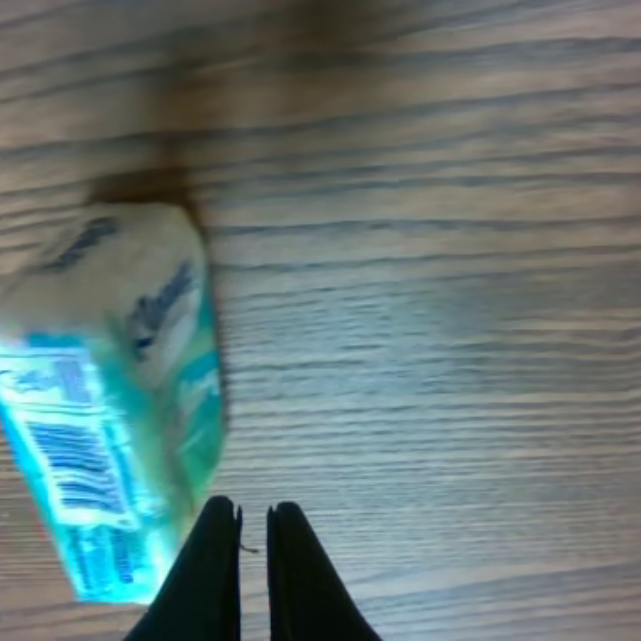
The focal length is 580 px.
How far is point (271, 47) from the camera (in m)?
0.111
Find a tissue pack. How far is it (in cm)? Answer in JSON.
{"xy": [107, 447], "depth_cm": 9.8}
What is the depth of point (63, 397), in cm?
9.1
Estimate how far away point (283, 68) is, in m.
0.113
